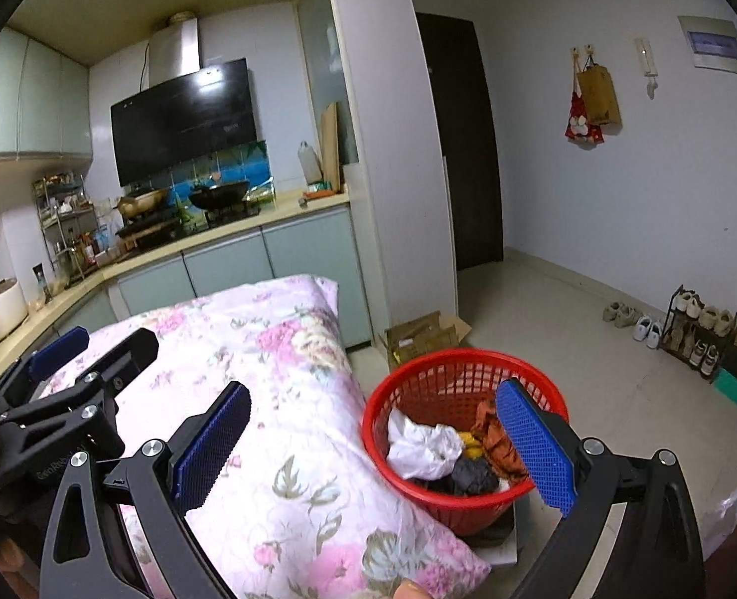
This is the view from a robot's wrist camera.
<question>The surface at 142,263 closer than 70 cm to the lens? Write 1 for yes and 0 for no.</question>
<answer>0</answer>
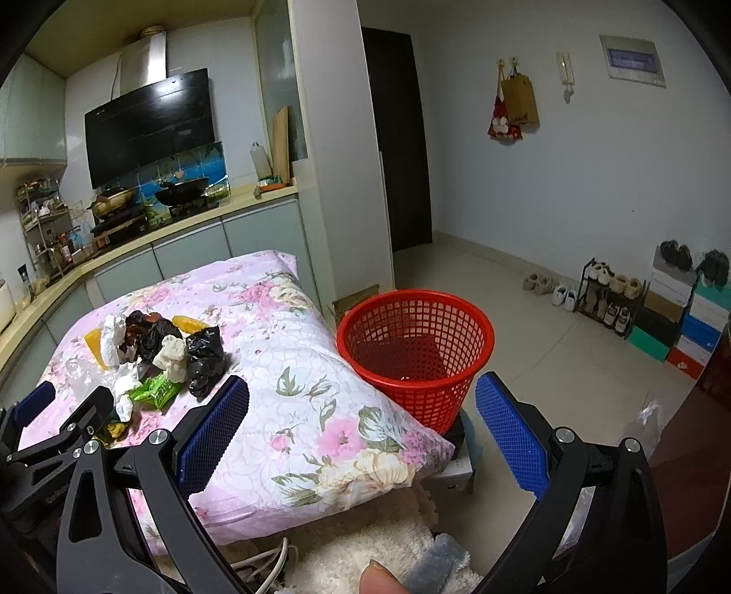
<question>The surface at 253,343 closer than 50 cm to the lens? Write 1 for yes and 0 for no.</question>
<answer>1</answer>
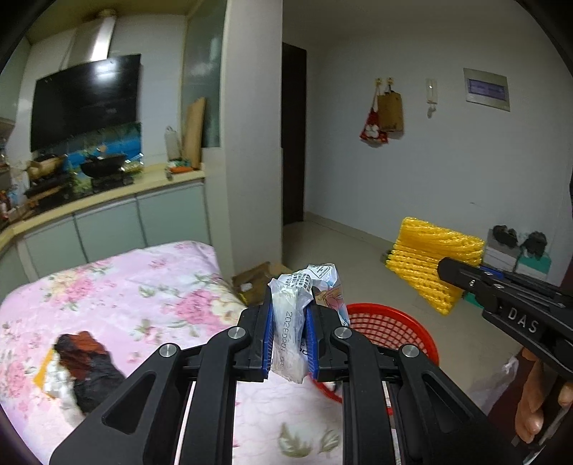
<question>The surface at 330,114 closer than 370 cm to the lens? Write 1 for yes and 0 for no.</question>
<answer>1</answer>
